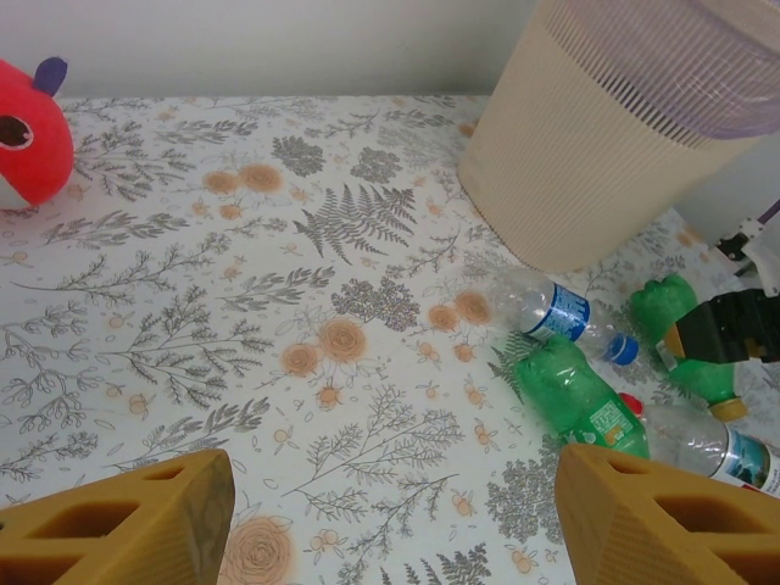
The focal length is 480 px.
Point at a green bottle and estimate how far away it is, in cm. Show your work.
Pixel: (578, 402)
Edges: (555, 431), (610, 387)
Apparent span = sqrt((610 - 555)**2 + (431 - 387)**2) = 70 px
Physical span ~ 6.0 cm
Distance from the camera = focal length * physical span / apparent span = 480 * 6.0 / 70 = 41.1 cm
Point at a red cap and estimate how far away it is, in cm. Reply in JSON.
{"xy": [635, 405], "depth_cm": 43.3}
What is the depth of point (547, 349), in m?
0.421
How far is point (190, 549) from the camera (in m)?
0.077
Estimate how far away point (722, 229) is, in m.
0.815
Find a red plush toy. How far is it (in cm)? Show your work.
Pixel: (37, 143)
Edges: (36, 72), (36, 205)
Apparent span = 205 - 72 = 133 px
Physical span ~ 9.8 cm
Distance from the camera = focal length * physical span / apparent span = 480 * 9.8 / 133 = 35.4 cm
